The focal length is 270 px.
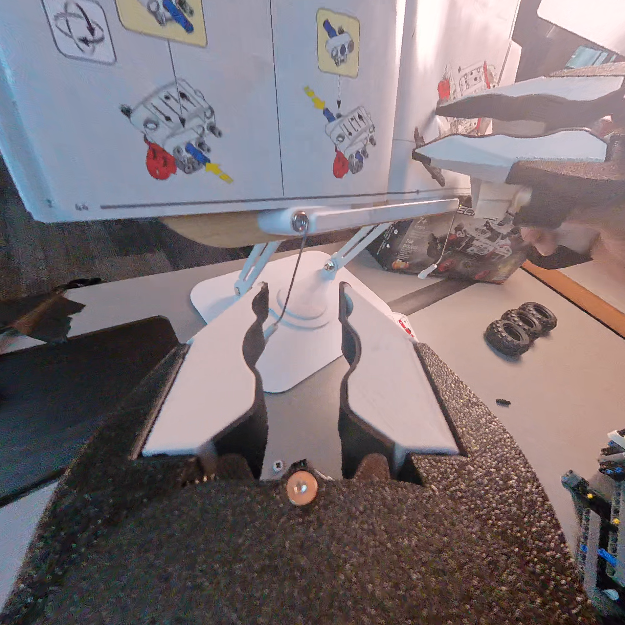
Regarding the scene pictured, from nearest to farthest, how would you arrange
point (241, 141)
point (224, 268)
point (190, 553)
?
point (190, 553) < point (241, 141) < point (224, 268)

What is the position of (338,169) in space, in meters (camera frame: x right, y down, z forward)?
(0.015, -0.081, 0.157)

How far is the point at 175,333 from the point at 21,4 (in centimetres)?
22.9

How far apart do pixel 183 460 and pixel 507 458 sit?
73 mm

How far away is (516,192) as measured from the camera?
0.183 meters

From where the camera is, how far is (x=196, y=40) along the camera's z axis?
101 millimetres

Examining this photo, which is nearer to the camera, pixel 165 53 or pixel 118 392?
pixel 165 53

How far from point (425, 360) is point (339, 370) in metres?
0.211

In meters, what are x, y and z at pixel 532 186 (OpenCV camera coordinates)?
(0.132, -0.075, 0.166)

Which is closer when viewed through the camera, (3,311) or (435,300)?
(3,311)

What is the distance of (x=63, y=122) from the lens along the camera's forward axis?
0.091 metres

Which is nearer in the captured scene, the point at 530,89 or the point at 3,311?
the point at 530,89

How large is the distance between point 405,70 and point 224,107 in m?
0.131

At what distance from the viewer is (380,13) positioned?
0.142m

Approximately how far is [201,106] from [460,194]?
24.1 centimetres

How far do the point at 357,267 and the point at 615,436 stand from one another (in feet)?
1.107

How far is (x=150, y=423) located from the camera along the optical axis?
0.220 ft

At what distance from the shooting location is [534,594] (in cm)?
4.0

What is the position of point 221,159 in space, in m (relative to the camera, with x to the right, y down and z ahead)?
(-0.040, -0.067, 0.120)

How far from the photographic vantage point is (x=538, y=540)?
0.049 meters

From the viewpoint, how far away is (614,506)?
0.744 feet

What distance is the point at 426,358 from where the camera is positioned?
0.089 metres

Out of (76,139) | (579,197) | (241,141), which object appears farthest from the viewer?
(579,197)
